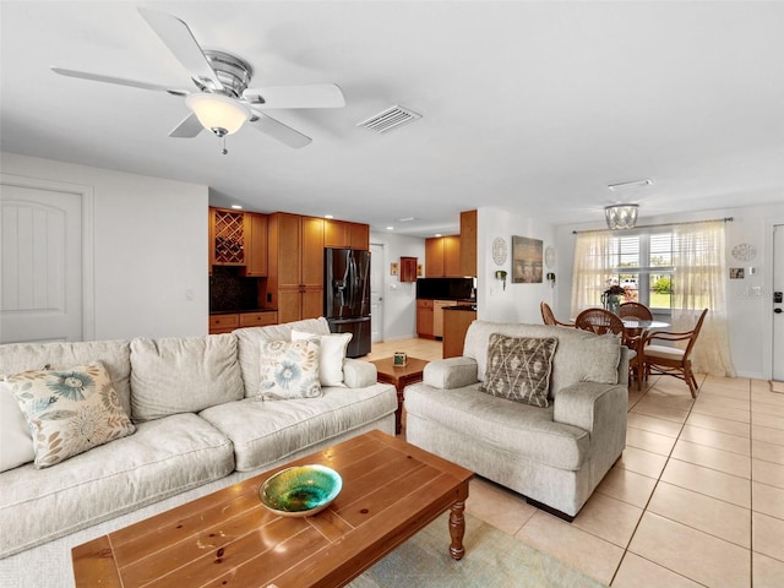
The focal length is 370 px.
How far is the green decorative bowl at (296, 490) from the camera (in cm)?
139.1
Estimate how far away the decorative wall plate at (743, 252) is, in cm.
480.9
